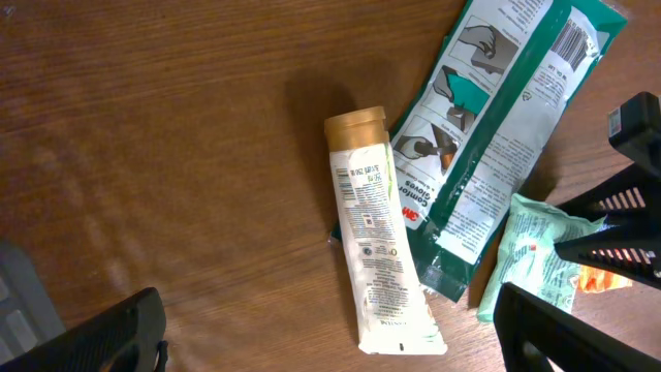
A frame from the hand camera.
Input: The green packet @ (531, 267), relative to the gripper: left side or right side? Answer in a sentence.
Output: To center on the green packet @ (531, 267), the arm must translate right.
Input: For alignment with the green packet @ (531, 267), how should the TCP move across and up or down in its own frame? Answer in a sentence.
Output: In gripper coordinates, pointing the fingers straight at the green packet @ (531, 267) calls for a shift of 17.9 centimetres to the right and 12.3 centimetres down.
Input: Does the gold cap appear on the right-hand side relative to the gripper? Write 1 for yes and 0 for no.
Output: 1
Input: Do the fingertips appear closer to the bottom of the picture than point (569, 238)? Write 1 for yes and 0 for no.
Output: 1.
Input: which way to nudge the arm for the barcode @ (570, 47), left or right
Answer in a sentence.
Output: The barcode @ (570, 47) is positioned to the gripper's right.
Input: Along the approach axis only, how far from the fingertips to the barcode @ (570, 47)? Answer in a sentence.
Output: Looking down the gripper's axis, the fingertips are behind the barcode @ (570, 47) by 24.9 centimetres.
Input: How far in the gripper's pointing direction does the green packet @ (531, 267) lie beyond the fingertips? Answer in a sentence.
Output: Along the tool axis, the green packet @ (531, 267) sits beyond the tool tip by 16.5 centimetres.
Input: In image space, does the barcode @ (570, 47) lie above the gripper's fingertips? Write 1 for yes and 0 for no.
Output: 1.
